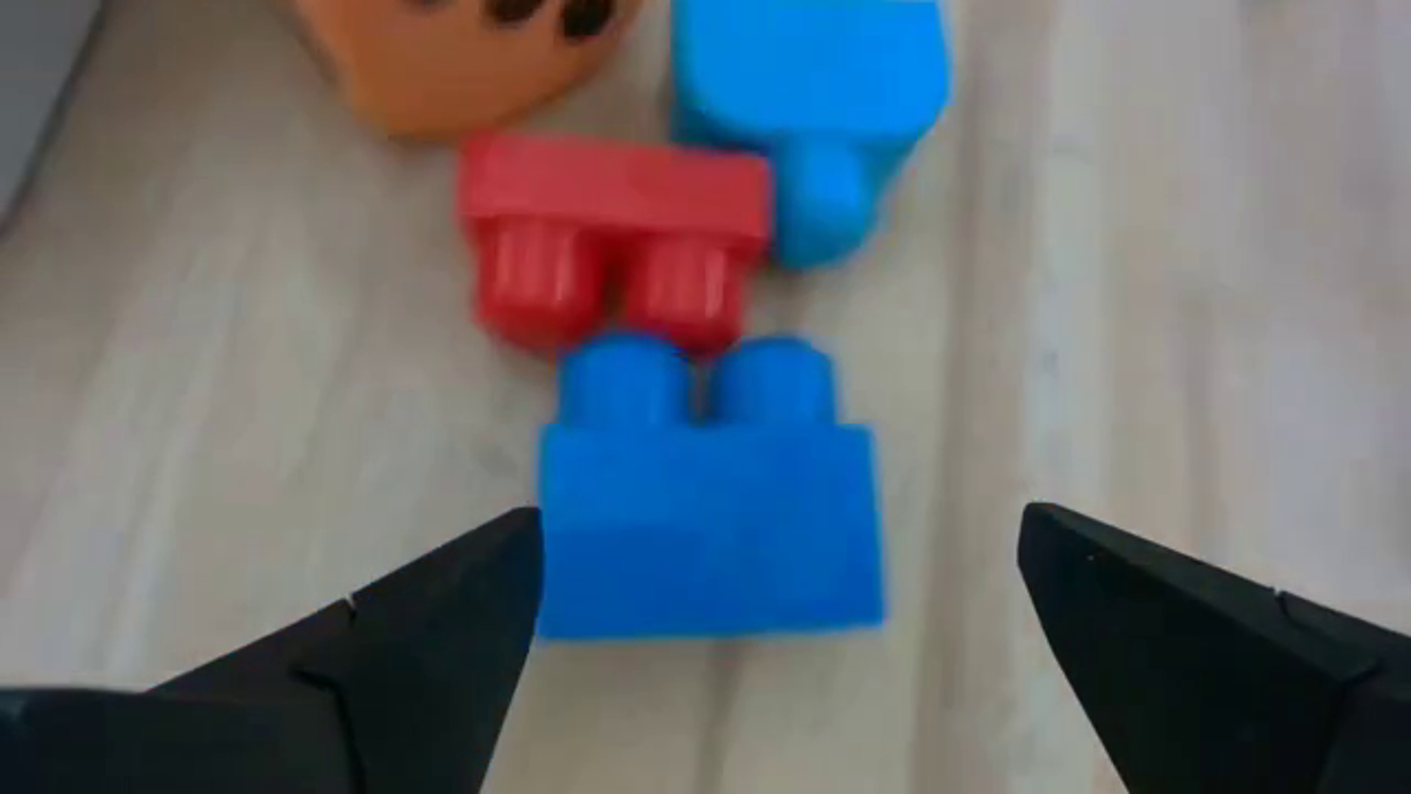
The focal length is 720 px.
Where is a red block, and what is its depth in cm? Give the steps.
Pixel: (589, 212)
Edge pixels: (468, 238), (761, 257)
Apparent span = sqrt((761 - 468)^2 + (257 - 238)^2) = 294 px
True span ≈ 6.3 cm
Distance from the camera = focal length * true span / apparent span = 720 * 6.3 / 294 = 15.4 cm
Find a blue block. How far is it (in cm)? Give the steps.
Pixel: (713, 541)
Edge pixels: (541, 487), (871, 487)
Apparent span = 871 - 541 = 330 px
True span ≈ 6.4 cm
Distance from the camera = focal length * true span / apparent span = 720 * 6.4 / 330 = 14.0 cm
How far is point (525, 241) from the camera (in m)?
0.148
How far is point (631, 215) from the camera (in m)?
0.151
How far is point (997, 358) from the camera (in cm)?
19.0
